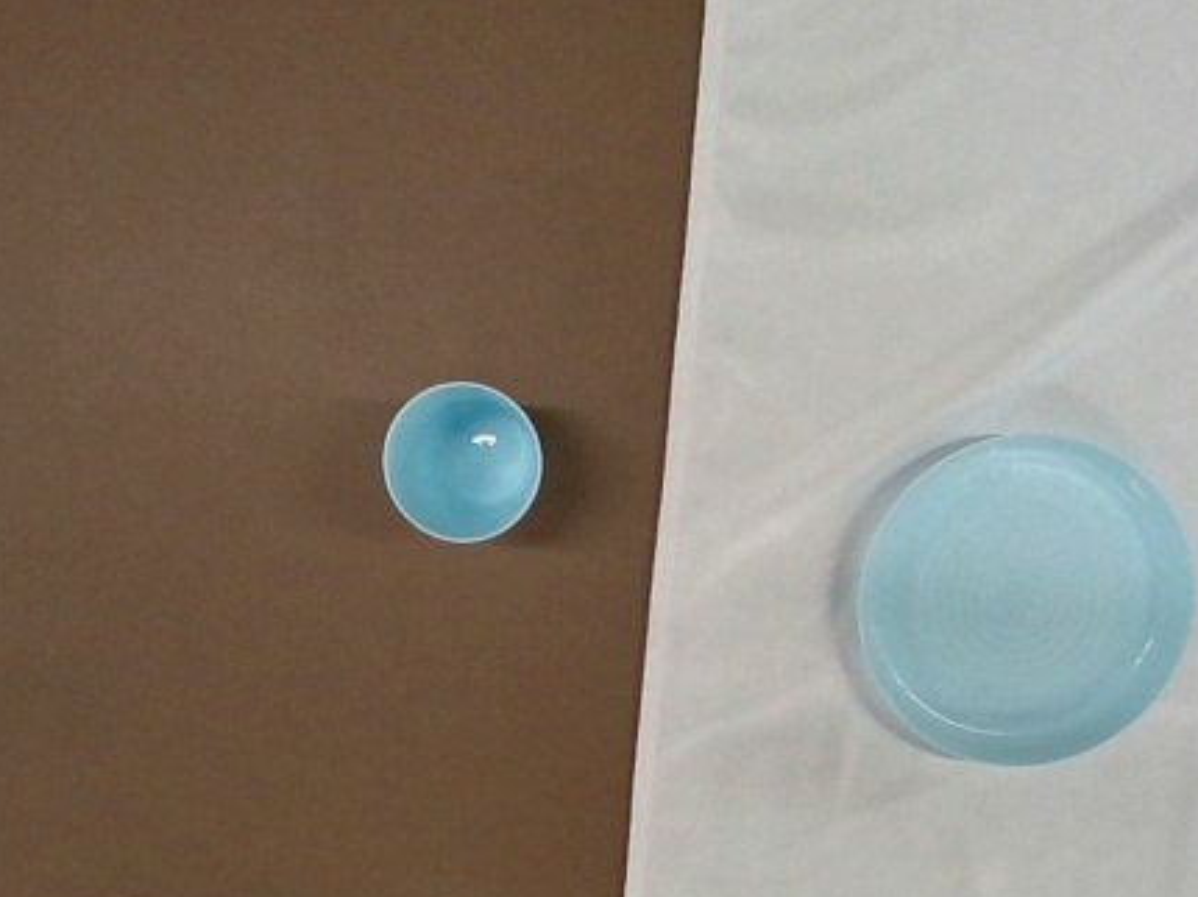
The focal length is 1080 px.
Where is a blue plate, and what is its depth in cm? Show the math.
Location: (1026, 600)
Endpoints: (859, 598), (1193, 598)
Size in the image = 1193 − 859 = 334 px
Real size ≈ 18.4 cm
Depth = focal length × real size / size in the image = 1080 × 18.4 / 334 = 59.5 cm
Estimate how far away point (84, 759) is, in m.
0.628
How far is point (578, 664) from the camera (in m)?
0.615
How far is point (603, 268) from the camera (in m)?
0.580
